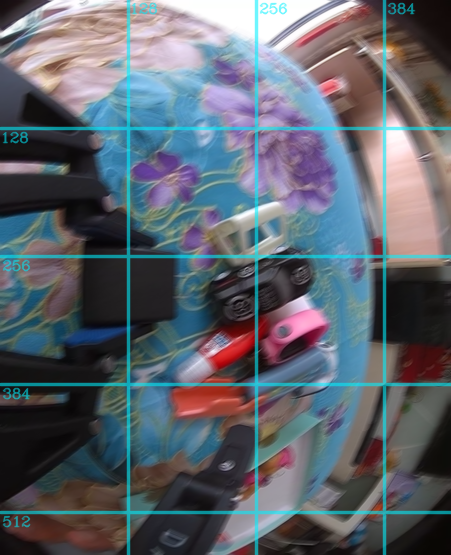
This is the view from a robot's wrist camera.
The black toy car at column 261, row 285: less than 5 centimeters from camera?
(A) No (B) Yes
(A)
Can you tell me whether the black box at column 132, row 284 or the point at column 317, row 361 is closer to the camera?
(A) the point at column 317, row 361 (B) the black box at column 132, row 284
(B)
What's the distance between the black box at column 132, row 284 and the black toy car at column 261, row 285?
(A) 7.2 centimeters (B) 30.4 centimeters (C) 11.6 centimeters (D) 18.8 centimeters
(A)
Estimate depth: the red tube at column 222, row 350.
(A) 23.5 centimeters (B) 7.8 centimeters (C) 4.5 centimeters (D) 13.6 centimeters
(D)
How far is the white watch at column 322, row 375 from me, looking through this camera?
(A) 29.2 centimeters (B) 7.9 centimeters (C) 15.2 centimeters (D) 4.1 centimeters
(C)
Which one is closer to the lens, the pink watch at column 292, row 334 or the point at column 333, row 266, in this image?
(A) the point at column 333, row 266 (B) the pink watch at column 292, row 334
(B)
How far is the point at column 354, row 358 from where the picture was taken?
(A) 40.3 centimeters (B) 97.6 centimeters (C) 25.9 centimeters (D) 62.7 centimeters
(C)
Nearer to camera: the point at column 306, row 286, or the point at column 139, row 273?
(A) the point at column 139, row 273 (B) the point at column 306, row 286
(A)
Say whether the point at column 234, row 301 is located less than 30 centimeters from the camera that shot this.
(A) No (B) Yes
(B)
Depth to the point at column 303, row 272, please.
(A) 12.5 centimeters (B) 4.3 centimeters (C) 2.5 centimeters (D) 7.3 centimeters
(A)
